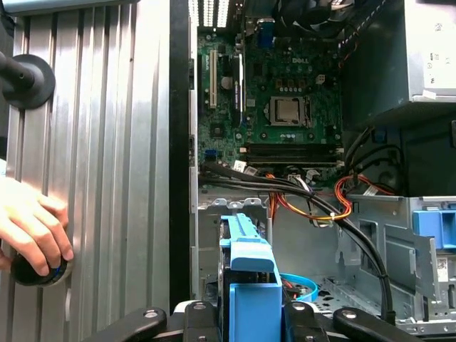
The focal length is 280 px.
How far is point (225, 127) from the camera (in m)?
0.428
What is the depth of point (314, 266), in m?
0.447
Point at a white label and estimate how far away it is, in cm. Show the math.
Position in the image: (439, 55)
Edge pixels: (439, 23), (439, 87)
Span in the image = 87 − 23 = 64 px
Real span ≈ 7.4 cm
Distance from the camera = focal length × real span ÷ span in the image = 280 × 7.4 ÷ 64 = 32.4 cm
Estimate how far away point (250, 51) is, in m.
0.438
